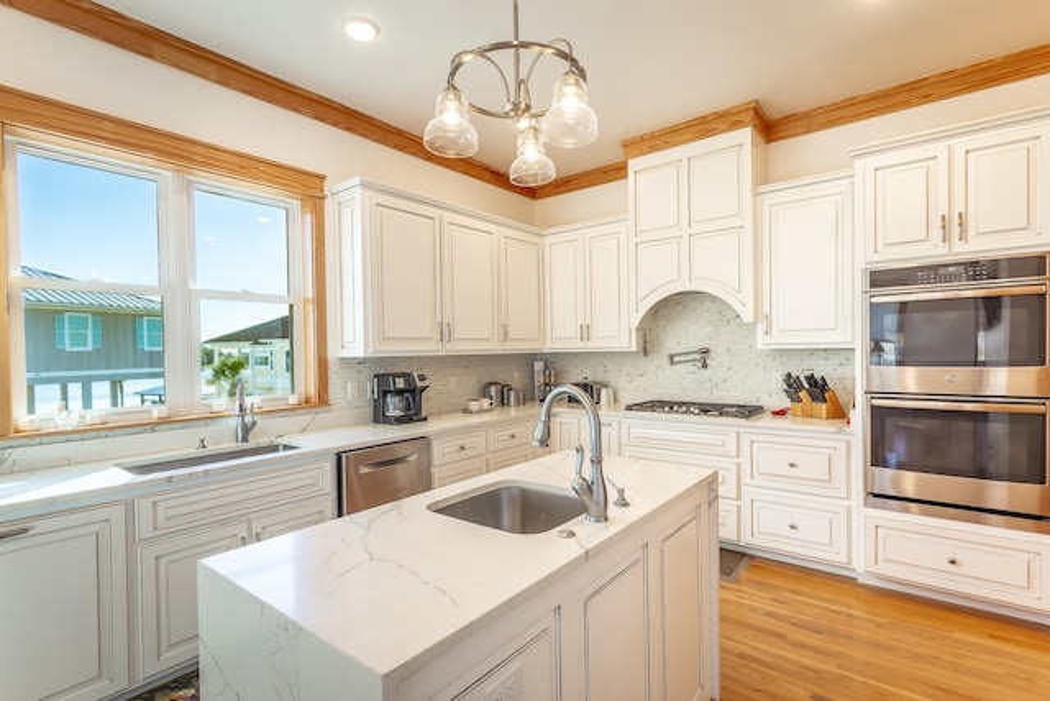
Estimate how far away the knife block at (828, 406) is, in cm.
316.2
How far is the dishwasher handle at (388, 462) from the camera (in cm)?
282.8
